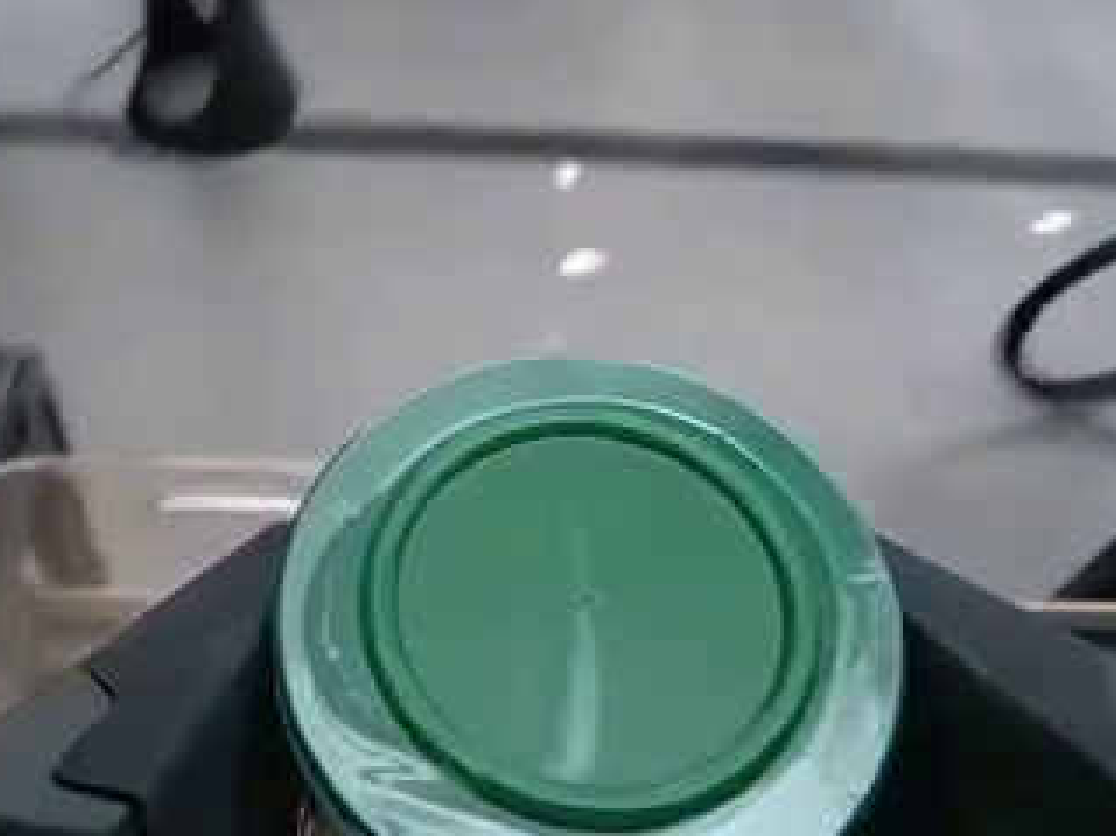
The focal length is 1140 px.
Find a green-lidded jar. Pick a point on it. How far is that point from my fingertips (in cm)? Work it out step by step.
Where the fingertips would meet: pixel (541, 583), depth ≈ 11.0 cm
Green-lidded jar: pixel (592, 613), depth ≈ 7.9 cm
Forward = object depth - fingertip depth = 7.9 - 11.0 = -3.1 cm
Right of the fingertips ≈ 0.1 cm
Down from the fingertips ≈ -0.3 cm
Straight-line distance = sqrt(forward^2 + right^2 + down^2) = sqrt((-3.1)^2 + 0.1^2 + (-0.3)^2) = 3.1 cm
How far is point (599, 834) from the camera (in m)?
0.07
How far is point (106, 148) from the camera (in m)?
1.71
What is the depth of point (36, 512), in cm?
23.7
